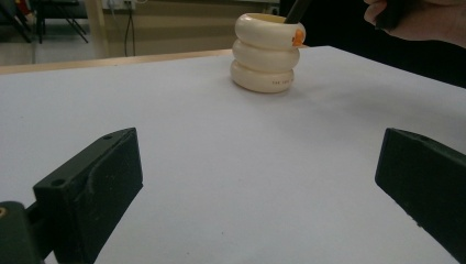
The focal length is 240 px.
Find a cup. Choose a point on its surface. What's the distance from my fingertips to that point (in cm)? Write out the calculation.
Where the fingertips would meet: at (254, 145), depth ≈ 11.2 cm
Cup: at (266, 52), depth ≈ 32.5 cm
Ahead = object depth − fingertip depth = 32.5 − 11.2 = 21.3 cm
Right of the fingertips ≈ 3.7 cm
Down from the fingertips ≈ -11.5 cm
Straight-line distance = √(ahead² + right² + down²) = √(21.3² + 3.7² + (-11.5)²) = 24.5 cm
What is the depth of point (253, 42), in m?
0.323
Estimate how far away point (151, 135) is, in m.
0.238
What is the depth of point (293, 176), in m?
0.213
